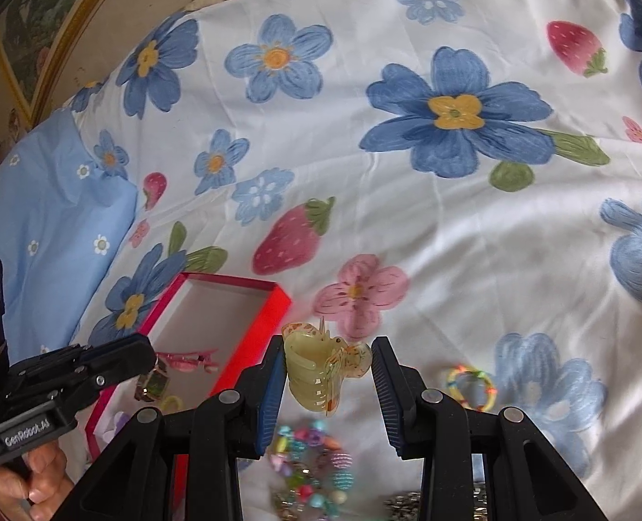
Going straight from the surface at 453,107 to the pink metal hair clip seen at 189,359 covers 47.0 cm.
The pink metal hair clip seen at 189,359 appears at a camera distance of 27.3 cm.
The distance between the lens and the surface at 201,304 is 32.9 cm.
